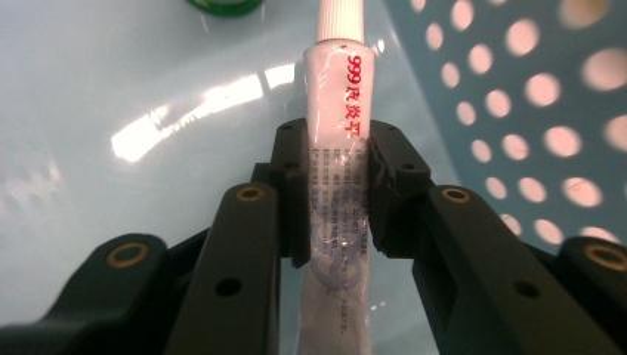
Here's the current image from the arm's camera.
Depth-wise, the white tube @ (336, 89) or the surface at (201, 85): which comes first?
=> It looks like the white tube @ (336, 89) is nearer.
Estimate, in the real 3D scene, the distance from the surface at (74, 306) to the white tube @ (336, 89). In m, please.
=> My estimate is 0.071m.
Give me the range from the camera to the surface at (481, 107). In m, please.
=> Somewhere near 0.107m.
